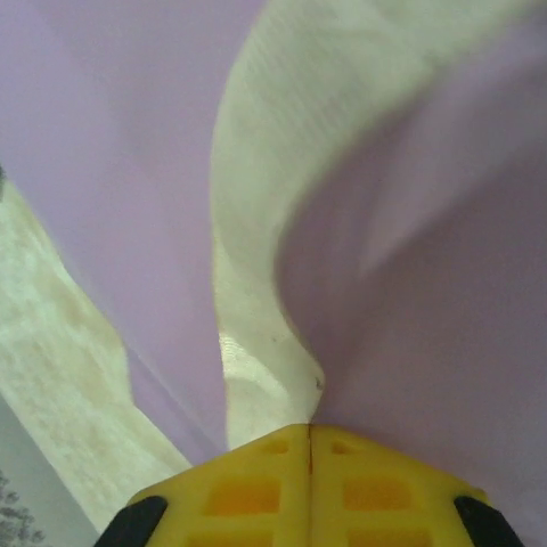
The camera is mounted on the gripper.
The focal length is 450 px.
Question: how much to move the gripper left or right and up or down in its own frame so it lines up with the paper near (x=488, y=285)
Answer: Right by 38 mm, up by 30 mm.

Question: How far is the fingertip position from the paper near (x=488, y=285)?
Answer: About 51 mm.

